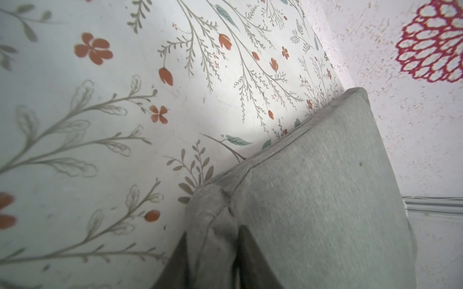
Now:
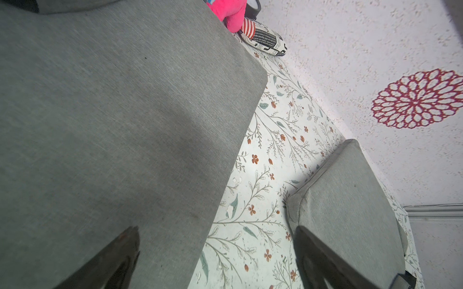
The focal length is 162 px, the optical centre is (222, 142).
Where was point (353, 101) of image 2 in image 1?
[370, 30]
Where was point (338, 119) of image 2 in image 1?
[341, 65]
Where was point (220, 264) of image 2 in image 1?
out of view
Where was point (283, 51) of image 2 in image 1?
out of view
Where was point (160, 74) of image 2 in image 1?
out of view
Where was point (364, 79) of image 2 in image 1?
out of view
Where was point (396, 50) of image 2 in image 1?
out of view
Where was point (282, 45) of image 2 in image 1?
out of view
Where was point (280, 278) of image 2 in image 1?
out of view
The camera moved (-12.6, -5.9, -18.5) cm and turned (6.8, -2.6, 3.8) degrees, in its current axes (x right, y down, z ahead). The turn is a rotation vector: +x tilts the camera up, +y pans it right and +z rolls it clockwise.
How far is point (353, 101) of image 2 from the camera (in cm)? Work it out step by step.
In image 1: (370, 30)
Lens distortion: small, but non-square pixels can throw off triangulation
Estimated depth ≈ 49.5 cm
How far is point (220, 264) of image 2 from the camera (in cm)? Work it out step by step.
In image 1: out of view, so can't triangulate
Estimated depth ≈ 18.9 cm
